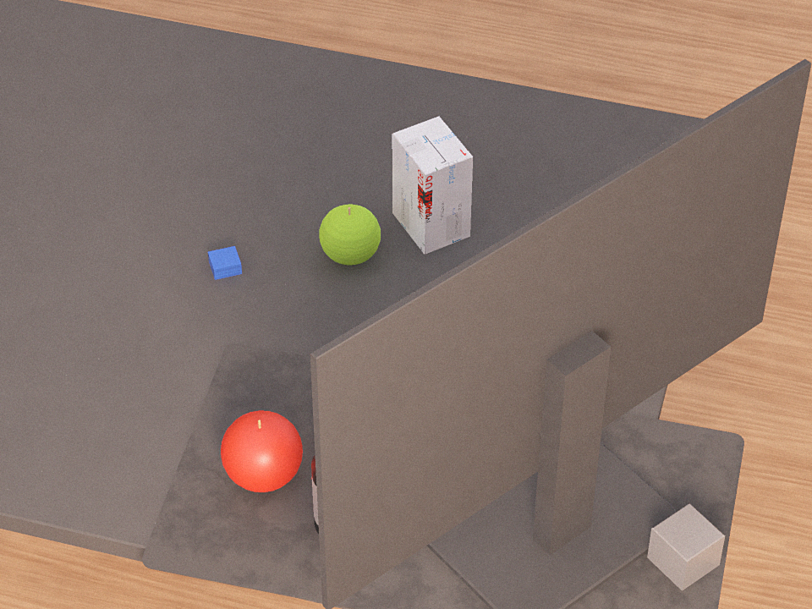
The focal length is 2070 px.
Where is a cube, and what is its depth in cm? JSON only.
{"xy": [685, 546], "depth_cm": 198.9}
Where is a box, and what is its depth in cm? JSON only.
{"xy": [431, 184], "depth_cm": 225.1}
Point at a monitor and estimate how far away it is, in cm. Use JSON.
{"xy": [548, 369], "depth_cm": 185.2}
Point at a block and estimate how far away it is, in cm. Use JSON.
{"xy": [224, 262], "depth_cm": 229.5}
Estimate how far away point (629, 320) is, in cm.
190.9
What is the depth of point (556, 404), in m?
1.871
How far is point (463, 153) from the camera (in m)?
2.257
